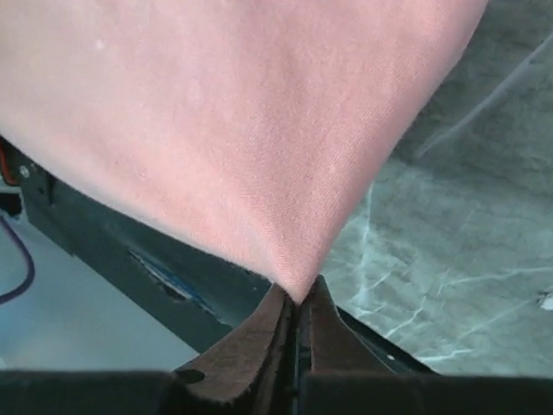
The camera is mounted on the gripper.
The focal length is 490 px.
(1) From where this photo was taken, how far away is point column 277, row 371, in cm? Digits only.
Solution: 7.7
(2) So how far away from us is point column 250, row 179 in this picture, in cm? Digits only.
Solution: 13.5
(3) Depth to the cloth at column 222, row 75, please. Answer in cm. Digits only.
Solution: 15.3
